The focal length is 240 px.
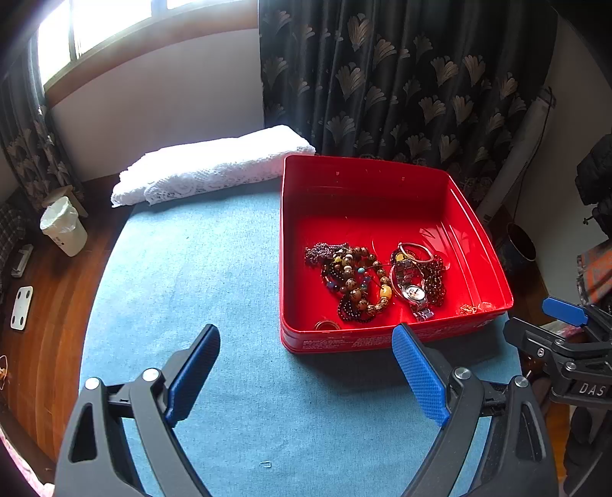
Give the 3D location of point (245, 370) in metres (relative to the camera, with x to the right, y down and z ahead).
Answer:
(-0.056, 0.102, 0.195)

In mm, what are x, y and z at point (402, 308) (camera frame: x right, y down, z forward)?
(107, 53, 240)

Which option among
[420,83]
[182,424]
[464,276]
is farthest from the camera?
[420,83]

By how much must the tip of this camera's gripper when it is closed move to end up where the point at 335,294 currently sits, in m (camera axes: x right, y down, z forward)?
(0.032, 0.002, 0.115)

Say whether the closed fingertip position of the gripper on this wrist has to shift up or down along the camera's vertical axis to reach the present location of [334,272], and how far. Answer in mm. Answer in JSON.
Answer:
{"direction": "up", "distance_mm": 22}

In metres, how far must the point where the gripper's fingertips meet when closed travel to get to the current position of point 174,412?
0.09

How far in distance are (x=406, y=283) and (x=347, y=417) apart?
15.7 centimetres

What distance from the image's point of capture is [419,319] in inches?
8.80

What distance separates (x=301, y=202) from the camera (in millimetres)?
321

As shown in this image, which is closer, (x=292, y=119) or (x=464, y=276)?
(x=464, y=276)

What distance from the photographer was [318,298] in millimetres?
241

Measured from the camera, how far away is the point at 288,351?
0.687ft

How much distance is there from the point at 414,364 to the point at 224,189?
0.34 metres

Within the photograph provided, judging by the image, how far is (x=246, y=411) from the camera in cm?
17.3

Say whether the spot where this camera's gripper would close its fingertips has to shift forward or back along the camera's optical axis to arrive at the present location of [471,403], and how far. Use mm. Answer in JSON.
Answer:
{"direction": "back", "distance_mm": 82}

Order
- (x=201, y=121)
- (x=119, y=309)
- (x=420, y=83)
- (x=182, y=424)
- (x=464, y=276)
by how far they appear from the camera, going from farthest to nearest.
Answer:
(x=201, y=121) → (x=420, y=83) → (x=464, y=276) → (x=119, y=309) → (x=182, y=424)

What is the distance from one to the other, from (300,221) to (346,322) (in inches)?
5.59

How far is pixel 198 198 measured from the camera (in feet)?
1.05

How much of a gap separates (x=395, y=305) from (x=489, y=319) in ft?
0.37

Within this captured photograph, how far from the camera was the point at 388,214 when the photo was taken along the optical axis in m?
0.32

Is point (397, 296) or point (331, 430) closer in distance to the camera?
point (331, 430)

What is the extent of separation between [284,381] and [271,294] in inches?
3.59

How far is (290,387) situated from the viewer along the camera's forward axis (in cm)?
18.9

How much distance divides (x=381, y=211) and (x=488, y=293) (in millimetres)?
188

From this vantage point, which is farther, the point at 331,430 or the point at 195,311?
the point at 195,311

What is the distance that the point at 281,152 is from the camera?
31.7 centimetres

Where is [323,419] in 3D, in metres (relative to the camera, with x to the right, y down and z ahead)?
(0.015, 0.142, 0.173)
